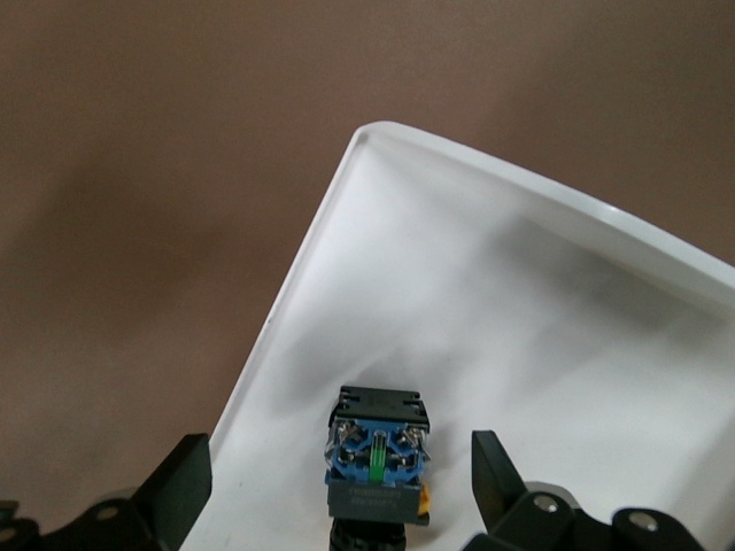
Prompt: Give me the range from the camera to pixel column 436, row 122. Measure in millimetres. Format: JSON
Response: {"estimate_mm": 366}

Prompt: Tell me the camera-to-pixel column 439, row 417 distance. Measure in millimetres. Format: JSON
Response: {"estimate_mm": 184}

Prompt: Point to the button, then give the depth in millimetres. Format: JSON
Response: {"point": [379, 466], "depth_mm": 156}

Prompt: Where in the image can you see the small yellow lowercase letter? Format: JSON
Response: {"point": null}

